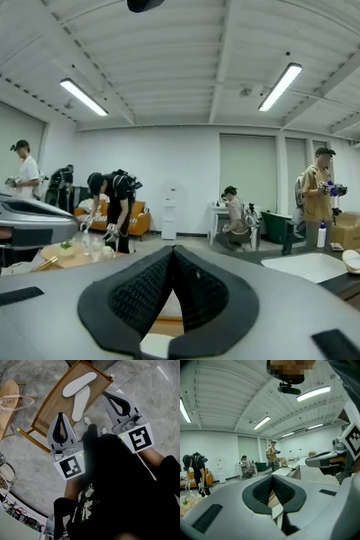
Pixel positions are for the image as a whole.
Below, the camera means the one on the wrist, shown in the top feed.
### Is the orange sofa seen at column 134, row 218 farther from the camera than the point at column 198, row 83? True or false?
True

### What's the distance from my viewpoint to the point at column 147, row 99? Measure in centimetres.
Its depth is about 267.5 cm.

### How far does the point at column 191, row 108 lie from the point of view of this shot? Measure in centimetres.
Roughly 303.3 cm.

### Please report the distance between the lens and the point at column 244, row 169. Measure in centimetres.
It's about 337.9 cm away.

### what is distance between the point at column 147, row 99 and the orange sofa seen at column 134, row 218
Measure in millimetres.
About 2425 mm.

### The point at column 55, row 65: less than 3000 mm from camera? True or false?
True

